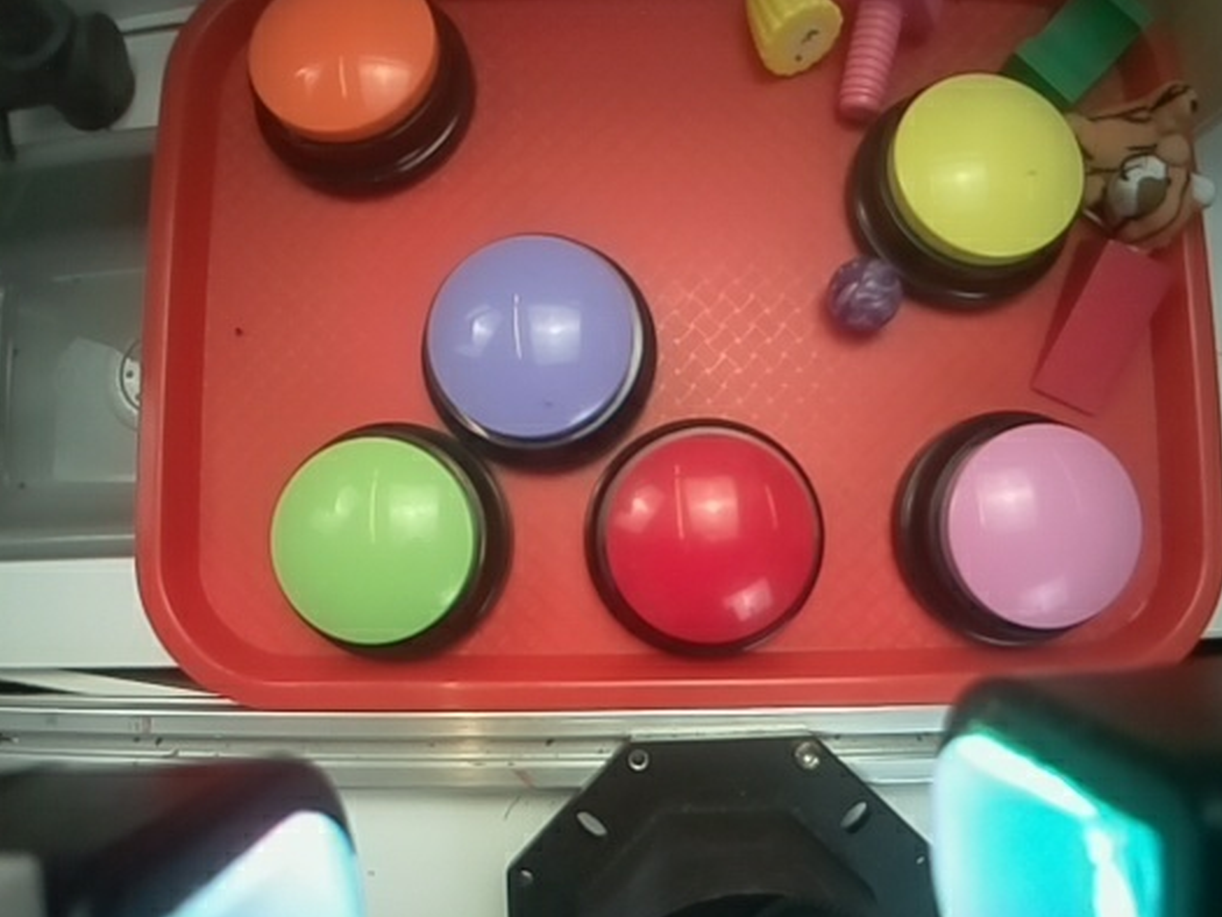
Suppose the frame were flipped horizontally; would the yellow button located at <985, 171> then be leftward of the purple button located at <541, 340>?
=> yes
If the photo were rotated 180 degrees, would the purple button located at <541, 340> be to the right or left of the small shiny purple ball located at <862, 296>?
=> right
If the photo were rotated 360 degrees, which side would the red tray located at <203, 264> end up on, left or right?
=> left
